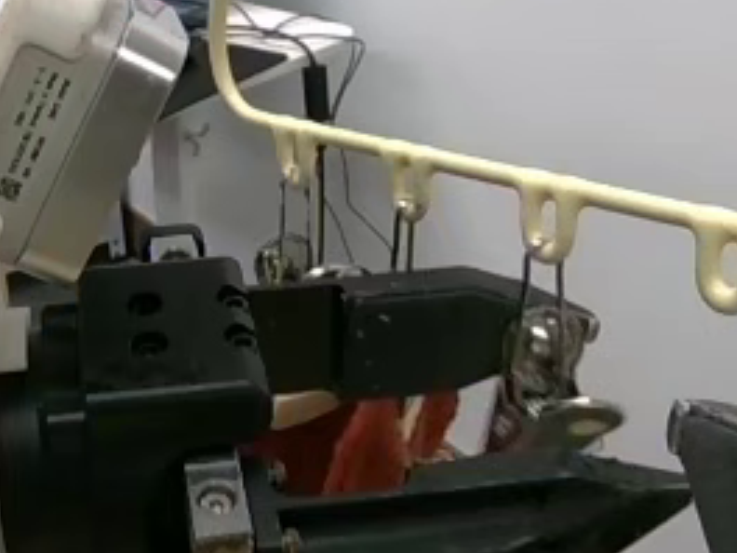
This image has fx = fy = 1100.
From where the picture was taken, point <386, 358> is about 21.9 centimeters away.
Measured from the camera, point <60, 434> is 16.2 centimeters away.
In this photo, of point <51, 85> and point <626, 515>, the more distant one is point <626, 515>.
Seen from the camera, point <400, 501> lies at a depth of 18.1 centimeters.
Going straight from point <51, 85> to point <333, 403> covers 10.4 centimeters.
